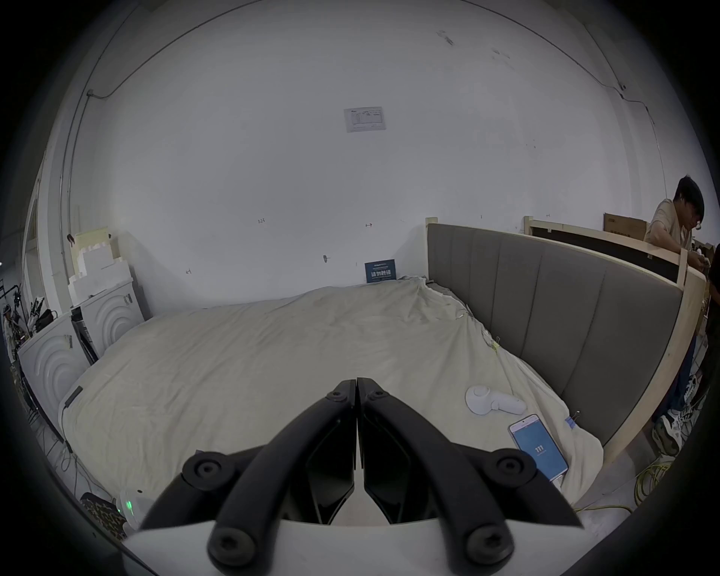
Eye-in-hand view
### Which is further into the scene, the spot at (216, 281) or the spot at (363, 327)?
the spot at (216, 281)

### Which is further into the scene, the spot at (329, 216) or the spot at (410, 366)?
the spot at (329, 216)

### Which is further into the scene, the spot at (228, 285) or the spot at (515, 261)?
the spot at (228, 285)

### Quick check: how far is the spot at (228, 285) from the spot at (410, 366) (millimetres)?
1231 mm

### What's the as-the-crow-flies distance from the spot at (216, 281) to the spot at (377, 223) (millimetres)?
1103 mm

